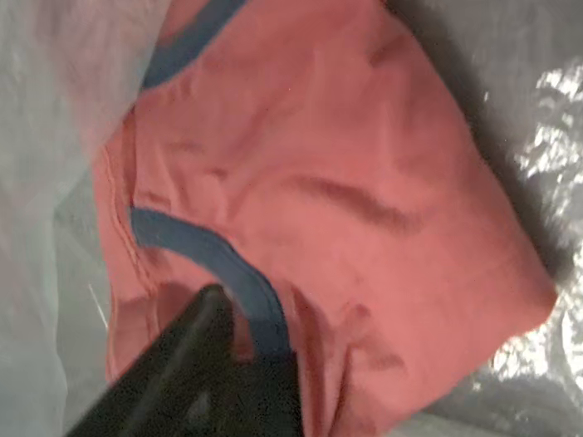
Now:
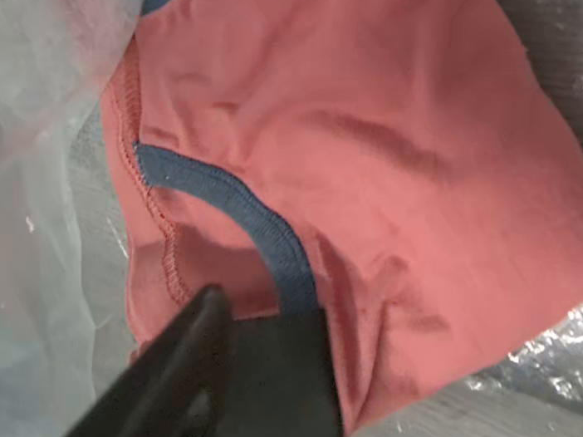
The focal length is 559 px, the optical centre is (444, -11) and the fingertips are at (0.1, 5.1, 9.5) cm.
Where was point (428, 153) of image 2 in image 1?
[388, 210]
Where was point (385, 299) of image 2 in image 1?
[350, 343]
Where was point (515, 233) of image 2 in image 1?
[458, 277]
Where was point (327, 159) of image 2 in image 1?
[303, 217]
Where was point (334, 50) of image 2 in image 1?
[313, 125]
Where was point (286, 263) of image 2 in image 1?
[263, 314]
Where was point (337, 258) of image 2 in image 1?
[309, 308]
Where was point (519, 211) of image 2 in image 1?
[461, 258]
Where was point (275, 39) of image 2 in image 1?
[263, 115]
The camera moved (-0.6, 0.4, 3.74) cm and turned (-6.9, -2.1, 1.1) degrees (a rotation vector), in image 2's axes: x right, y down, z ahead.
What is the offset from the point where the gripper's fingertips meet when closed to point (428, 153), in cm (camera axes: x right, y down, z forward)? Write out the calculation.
In image 1: (388, 210)
Lens distortion: small, but non-square pixels can throw off triangulation
Estimated depth ≈ 14.2 cm
Right of the camera ≈ -0.4 cm
Down from the camera ≈ 3.9 cm
From the fingertips = (right, down, depth) - fingertips = (-0.4, 3.9, 14.2) - (0.1, 5.1, 9.5) = (-0.5, -1.2, 4.7) cm
If I closed now, would that point be between the fingertips? no
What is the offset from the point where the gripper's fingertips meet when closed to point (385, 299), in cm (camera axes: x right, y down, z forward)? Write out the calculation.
In image 1: (350, 343)
Lens distortion: small, but non-square pixels can throw off triangulation
Estimated depth ≈ 16.5 cm
Right of the camera ≈ -1.7 cm
Down from the camera ≈ 8.5 cm
From the fingertips = (right, down, depth) - fingertips = (-1.7, 8.5, 16.5) - (0.1, 5.1, 9.5) = (-1.8, 3.4, 7.0) cm
If I closed now, would that point be between the fingertips? no
